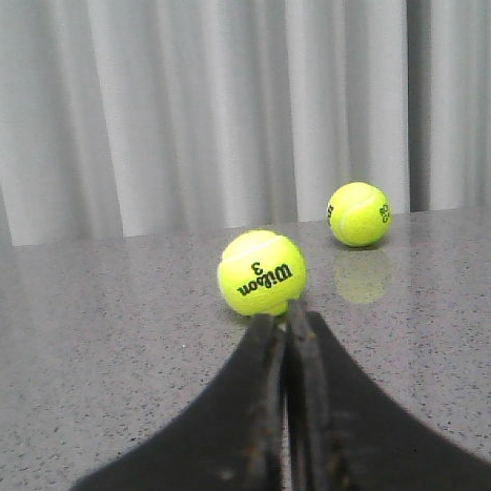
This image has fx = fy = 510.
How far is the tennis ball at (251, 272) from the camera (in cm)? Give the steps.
Real span ≈ 6.7 cm
Endpoints: (217, 272), (305, 272)
Span in pixels = 305 - 217 = 88 px
Depth = focal length * real span / span in pixels = 510 * 6.7 / 88 = 38.8 cm
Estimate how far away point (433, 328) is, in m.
0.362
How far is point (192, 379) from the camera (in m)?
0.326
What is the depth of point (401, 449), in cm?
6.6
